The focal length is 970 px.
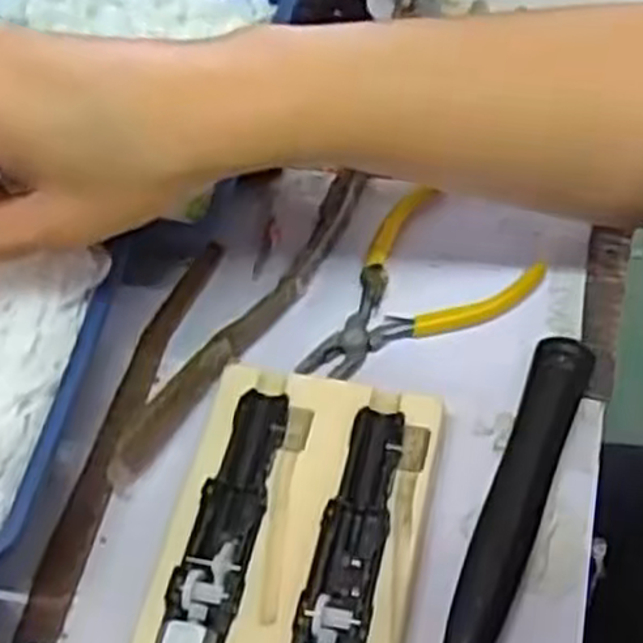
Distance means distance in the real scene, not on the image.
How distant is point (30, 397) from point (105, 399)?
5.9cm

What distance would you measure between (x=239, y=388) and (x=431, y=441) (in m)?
0.079

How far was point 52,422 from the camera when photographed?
1.155 ft

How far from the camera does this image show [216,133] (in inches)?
12.44

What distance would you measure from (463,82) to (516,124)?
2.4 cm

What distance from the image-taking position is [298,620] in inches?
12.95

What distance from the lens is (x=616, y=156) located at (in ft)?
1.132

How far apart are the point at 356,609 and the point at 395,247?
0.168 meters

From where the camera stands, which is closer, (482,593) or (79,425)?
(482,593)

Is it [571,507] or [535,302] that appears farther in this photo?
[535,302]

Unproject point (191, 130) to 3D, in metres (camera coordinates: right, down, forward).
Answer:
(-0.041, -0.061, 0.312)

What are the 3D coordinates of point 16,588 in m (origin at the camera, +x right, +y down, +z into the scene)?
(-0.114, 0.101, 0.373)

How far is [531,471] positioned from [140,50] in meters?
0.205

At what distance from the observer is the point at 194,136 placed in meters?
0.313

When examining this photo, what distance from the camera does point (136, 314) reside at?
1.431 feet

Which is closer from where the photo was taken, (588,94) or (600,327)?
(588,94)

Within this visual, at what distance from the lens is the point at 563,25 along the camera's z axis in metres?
0.350

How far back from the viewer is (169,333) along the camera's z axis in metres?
0.427

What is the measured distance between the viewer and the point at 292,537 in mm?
347

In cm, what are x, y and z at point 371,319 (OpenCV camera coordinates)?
(2.2, -0.1, 41.4)

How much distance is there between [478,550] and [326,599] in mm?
64
